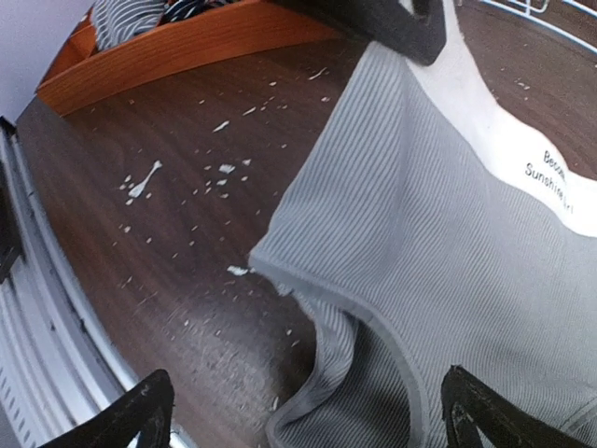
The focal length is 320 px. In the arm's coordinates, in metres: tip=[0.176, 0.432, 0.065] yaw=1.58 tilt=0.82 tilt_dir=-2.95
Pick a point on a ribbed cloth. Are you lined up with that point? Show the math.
Ribbed cloth: pixel (425, 266)
Spot straight below the gripper: (329, 377)
Gap right in the image ≈ 0.049 m
Gap up in the image ≈ 0.050 m
Image right, in the arm's axes = (cos(yaw), sin(yaw)) = (cos(1.58), sin(1.58)) = (-0.009, 1.000)
Image up, in the arm's axes = (-sin(yaw), cos(yaw)) = (-1.000, -0.009)
Move = gap right × image right + gap up × image up = 0.049 × (-0.009, 1.000) + 0.050 × (-1.000, -0.009) = (-0.050, 0.049) m
New position = tip + move = (0.176, 0.432) + (-0.050, 0.049) = (0.126, 0.481) m
Distance to move = √((-0.050)² + 0.049²) = 0.070 m
Lined up (within 0.02 m)? 0.070 ≥ 0.02, so no
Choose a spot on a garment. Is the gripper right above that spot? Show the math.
Garment: pixel (118, 21)
Spot straight below the gripper: (329, 377)
Gap right in the image ≈ -0.163 m
Gap up in the image ≈ 0.266 m
Image right, in the arm's axes = (cos(yaw), sin(yaw)) = (cos(1.58), sin(1.58)) = (-0.009, 1.000)
Image up, in the arm's axes = (-sin(yaw), cos(yaw)) = (-1.000, -0.009)
Move = gap right × image right + gap up × image up = -0.163 × (-0.009, 1.000) + 0.266 × (-1.000, -0.009) = (-0.265, -0.165) m
New position = tip + move = (0.176, 0.432) + (-0.265, -0.165) = (-0.089, 0.267) m
Distance to move = √((-0.265)² + (-0.165)²) = 0.312 m
Lined up (within 0.02 m)? 0.312 ≥ 0.02, so no
